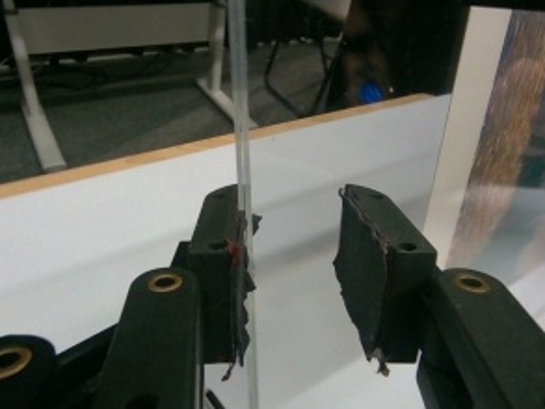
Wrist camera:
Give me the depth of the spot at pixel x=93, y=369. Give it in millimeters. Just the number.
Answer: 71
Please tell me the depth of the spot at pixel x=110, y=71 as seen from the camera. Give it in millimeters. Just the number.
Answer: 1946
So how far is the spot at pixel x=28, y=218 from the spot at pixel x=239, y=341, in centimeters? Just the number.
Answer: 26.0
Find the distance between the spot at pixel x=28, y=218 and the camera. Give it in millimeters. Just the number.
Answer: 287
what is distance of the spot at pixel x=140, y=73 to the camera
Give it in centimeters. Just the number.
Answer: 198.7
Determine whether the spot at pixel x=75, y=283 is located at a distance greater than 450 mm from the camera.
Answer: No.
